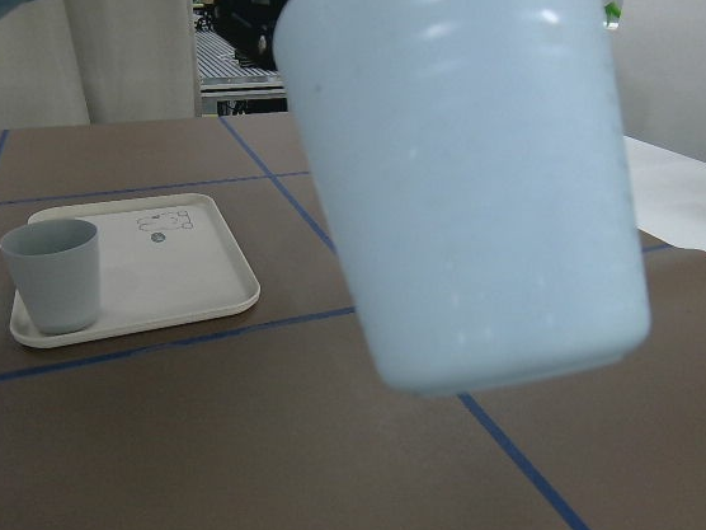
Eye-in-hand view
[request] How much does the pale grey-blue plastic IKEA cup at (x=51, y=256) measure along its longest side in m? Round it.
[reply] The span of the pale grey-blue plastic IKEA cup at (x=51, y=256) along its longest direction is 0.10m.
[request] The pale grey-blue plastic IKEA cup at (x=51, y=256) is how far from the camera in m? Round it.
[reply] In camera coordinates, the pale grey-blue plastic IKEA cup at (x=51, y=256) has a depth of 0.48m.
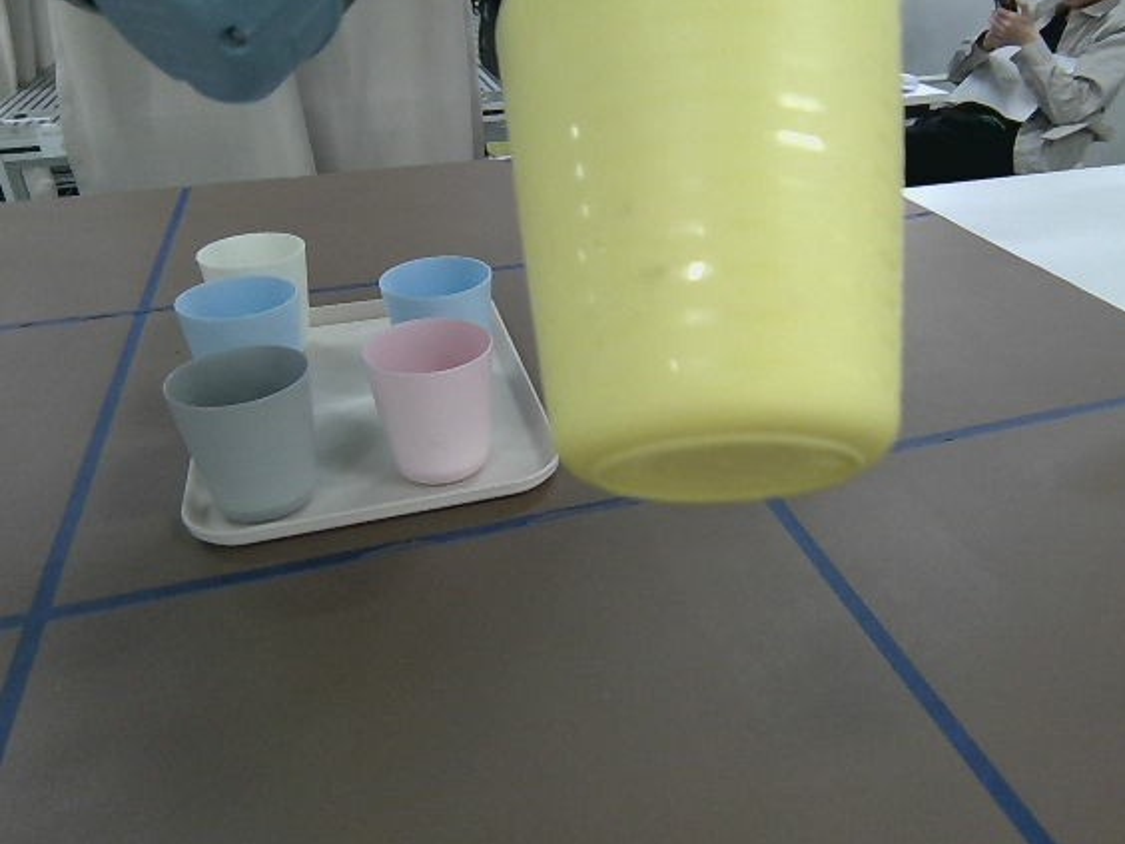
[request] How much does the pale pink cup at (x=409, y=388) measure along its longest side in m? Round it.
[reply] The span of the pale pink cup at (x=409, y=388) along its longest direction is 0.10m.
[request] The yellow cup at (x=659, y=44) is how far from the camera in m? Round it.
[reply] In camera coordinates, the yellow cup at (x=659, y=44) has a depth of 0.17m.
